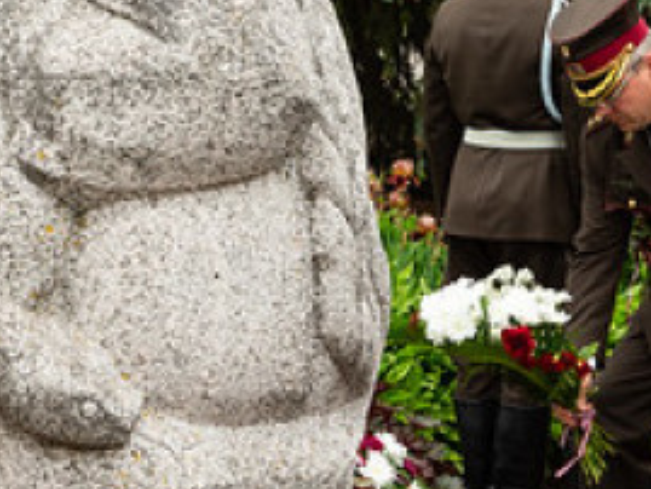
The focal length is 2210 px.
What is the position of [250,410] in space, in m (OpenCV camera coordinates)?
(-0.13, 0.29, 3.92)

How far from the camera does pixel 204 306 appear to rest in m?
3.83

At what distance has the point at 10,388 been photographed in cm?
373

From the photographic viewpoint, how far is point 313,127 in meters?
4.00

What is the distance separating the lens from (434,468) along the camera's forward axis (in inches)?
283

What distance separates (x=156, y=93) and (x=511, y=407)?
304cm

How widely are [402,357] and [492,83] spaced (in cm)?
112

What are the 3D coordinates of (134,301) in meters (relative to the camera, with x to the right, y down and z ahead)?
(-0.33, 0.10, 3.81)

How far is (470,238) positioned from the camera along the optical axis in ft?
24.4

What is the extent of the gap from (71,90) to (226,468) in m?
0.70

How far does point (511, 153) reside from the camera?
733 cm

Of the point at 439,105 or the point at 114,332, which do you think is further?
the point at 439,105

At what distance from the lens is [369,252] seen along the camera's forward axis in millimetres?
4166

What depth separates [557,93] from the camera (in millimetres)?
7256

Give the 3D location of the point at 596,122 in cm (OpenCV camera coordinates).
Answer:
(74, -33, 596)

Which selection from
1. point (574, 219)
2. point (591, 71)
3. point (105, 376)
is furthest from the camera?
point (574, 219)

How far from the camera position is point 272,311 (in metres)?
3.91

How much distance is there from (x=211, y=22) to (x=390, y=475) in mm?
1568

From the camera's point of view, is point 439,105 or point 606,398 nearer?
point 606,398

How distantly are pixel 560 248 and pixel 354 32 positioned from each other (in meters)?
3.96

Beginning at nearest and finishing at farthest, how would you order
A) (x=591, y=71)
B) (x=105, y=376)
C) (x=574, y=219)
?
(x=105, y=376) → (x=591, y=71) → (x=574, y=219)

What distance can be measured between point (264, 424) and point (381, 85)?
7646 millimetres

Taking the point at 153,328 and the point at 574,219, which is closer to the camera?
the point at 153,328
